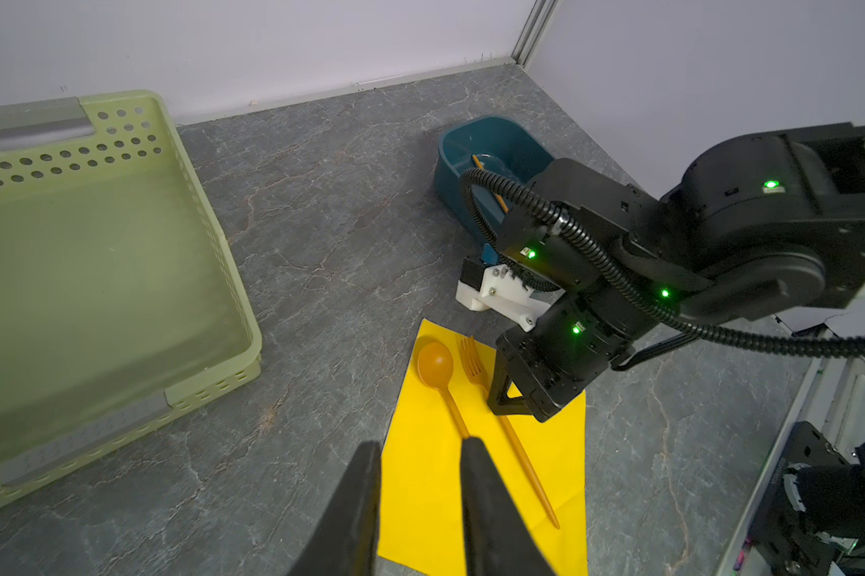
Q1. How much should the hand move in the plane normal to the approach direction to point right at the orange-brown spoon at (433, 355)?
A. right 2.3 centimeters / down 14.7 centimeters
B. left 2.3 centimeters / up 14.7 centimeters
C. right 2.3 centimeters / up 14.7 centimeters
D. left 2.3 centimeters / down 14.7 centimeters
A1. A

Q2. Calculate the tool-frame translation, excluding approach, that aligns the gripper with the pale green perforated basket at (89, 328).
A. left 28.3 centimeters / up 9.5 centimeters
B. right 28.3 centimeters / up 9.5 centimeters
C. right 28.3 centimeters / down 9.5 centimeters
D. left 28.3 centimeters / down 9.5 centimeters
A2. D

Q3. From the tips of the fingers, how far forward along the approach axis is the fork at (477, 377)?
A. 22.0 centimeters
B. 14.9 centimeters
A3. A

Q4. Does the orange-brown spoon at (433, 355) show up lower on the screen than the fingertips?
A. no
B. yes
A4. A

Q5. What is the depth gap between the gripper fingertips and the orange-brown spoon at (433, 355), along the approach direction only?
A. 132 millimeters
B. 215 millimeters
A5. B

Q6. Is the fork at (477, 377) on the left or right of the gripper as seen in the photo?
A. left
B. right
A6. B

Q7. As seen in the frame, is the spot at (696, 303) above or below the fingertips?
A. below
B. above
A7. B

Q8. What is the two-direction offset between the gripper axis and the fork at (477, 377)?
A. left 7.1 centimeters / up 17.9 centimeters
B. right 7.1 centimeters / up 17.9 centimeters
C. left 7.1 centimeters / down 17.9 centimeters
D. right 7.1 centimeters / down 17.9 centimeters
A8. D

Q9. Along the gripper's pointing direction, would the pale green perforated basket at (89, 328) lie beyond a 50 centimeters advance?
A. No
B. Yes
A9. A

